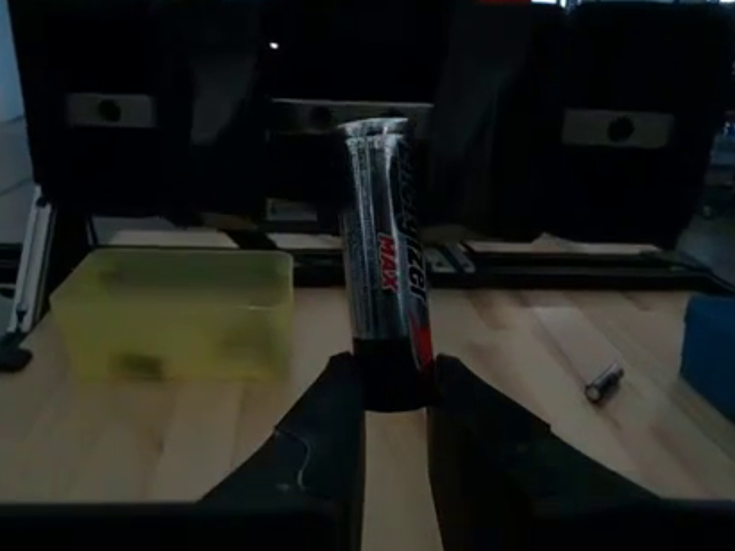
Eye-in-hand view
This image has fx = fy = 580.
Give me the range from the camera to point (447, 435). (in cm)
~8.4cm.
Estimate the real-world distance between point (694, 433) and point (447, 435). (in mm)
~430mm.
